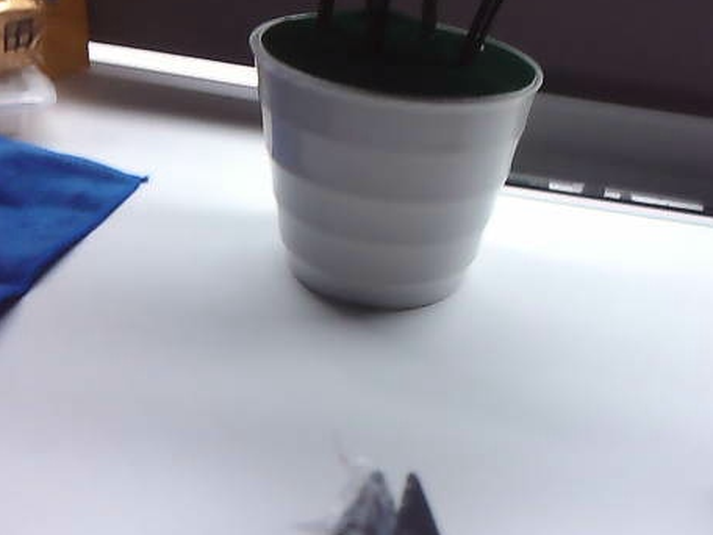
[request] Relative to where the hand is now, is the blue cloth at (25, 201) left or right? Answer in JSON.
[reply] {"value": "left"}
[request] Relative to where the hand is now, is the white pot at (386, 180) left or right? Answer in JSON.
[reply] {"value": "left"}
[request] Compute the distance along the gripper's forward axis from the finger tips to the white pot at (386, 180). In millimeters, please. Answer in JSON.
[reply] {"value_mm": 250}
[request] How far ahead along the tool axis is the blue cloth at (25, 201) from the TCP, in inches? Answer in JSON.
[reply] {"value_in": 12.6}
